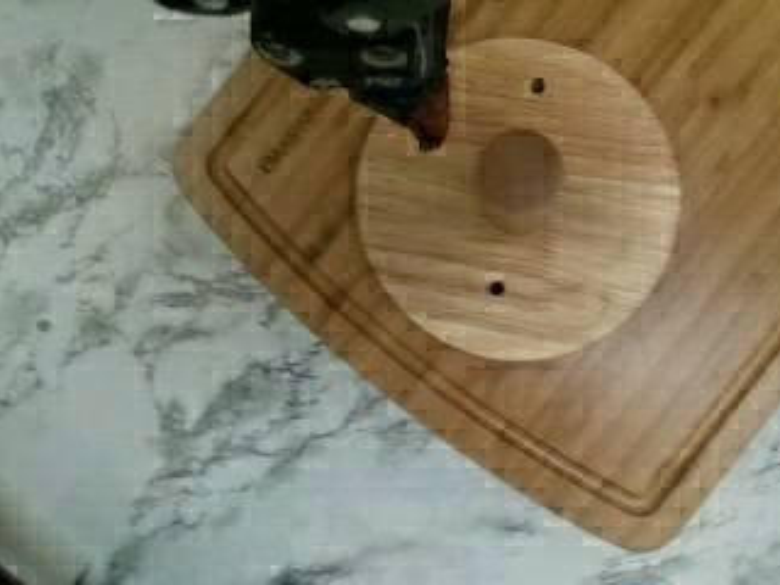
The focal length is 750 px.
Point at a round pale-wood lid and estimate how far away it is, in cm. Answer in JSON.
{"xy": [535, 201], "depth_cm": 26.2}
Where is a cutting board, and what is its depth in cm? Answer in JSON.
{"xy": [613, 427], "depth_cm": 35.0}
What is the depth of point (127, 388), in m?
0.37
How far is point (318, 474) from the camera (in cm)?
36.8
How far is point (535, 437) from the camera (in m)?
0.35
